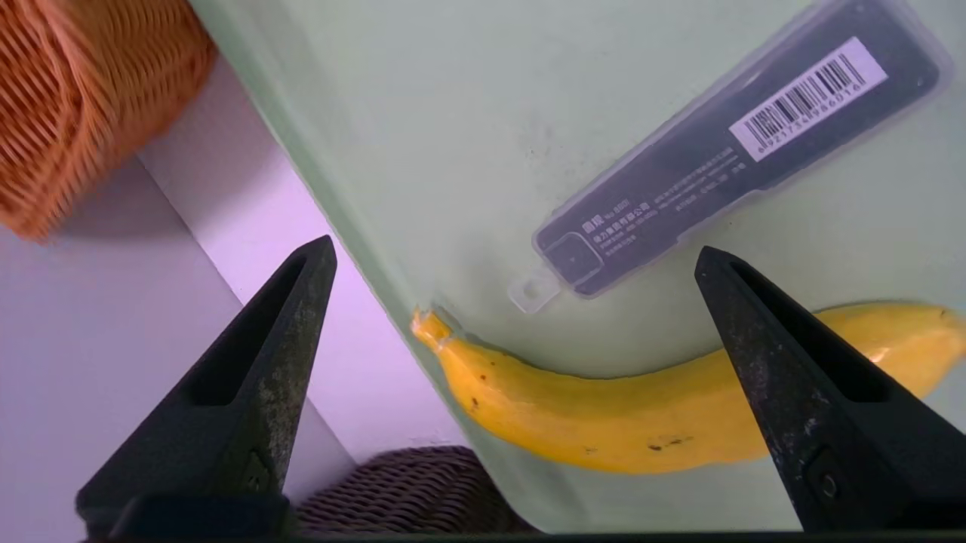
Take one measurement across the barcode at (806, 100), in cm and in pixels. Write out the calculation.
Actual span ≈ 1.3 cm
Opposite edges: (793, 82), (821, 121)
Span in pixels = √((821 - 793)² + (121 - 82)²) = 48 px
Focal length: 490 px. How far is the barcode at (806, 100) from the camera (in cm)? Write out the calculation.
Distance from the camera = focal length · actual span / span in pixels = 490 · 1.3 / 48 = 13.3 cm
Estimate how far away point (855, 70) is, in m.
0.12
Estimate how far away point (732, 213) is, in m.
0.17
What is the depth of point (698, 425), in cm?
17.0
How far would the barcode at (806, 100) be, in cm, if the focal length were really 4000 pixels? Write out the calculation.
Distance from the camera = focal length · actual span / span in pixels = 4000 · 1.3 / 48 = 108.3 cm
